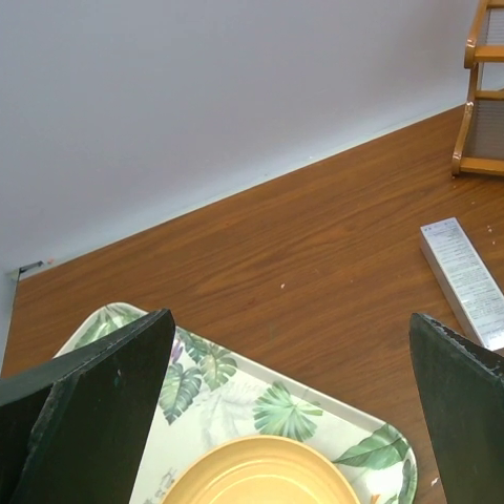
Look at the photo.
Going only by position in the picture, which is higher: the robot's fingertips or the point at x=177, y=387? In the picture, the robot's fingertips appear higher than the point at x=177, y=387.
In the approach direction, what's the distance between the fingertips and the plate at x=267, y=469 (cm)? Still 2.2 cm.
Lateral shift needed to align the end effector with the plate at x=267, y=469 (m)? 0.033 m left.
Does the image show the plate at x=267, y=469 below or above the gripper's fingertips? The plate at x=267, y=469 appears below the gripper's fingertips in the image.
